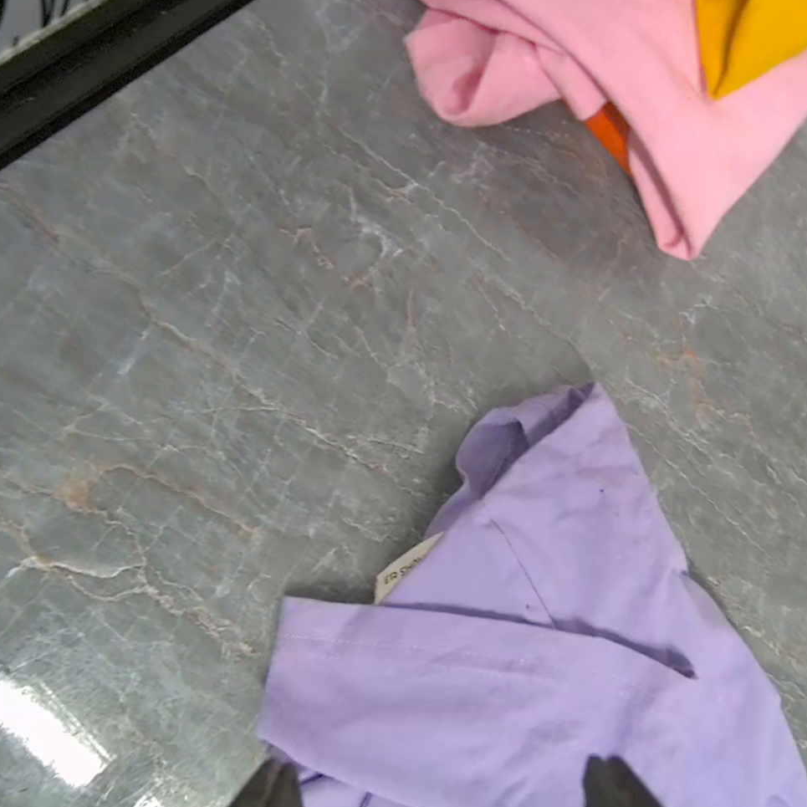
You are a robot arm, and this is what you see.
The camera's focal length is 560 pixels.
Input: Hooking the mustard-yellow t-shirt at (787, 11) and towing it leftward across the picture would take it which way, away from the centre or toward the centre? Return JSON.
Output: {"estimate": "toward the centre"}
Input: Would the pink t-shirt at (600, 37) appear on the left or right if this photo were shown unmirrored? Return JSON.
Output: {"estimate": "right"}
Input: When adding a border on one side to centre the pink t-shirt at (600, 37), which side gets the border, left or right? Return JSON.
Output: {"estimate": "right"}
